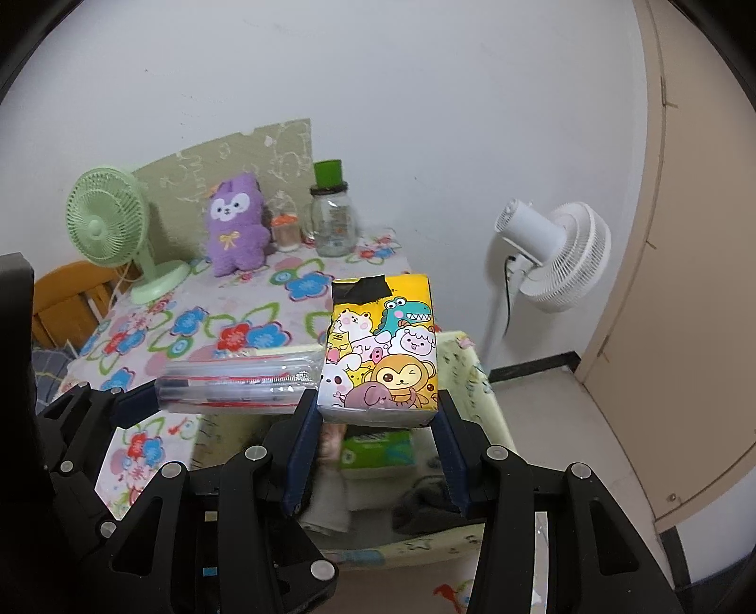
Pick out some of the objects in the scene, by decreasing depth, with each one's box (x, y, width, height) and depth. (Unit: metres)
- white standing fan: [481, 199, 130, 174], 0.520 m
- glass jar: [311, 188, 46, 69], 0.519 m
- purple plush toy: [206, 173, 64, 103], 0.509 m
- green tissue pack: [340, 430, 75, 49], 0.184 m
- dark gray cloth: [392, 476, 82, 60], 0.141 m

